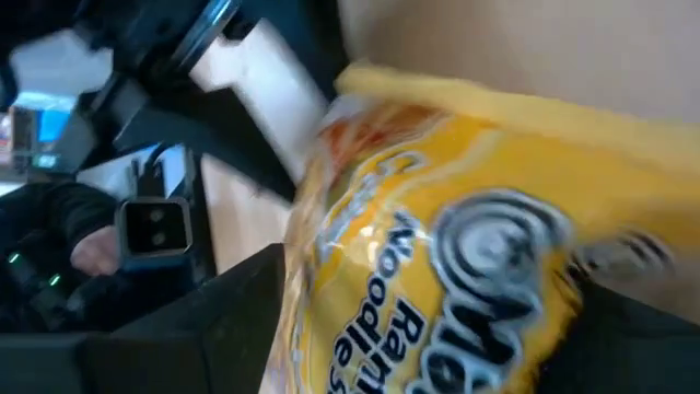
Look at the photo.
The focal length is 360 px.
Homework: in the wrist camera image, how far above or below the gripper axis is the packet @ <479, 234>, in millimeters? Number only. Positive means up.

22

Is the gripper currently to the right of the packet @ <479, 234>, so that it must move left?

no

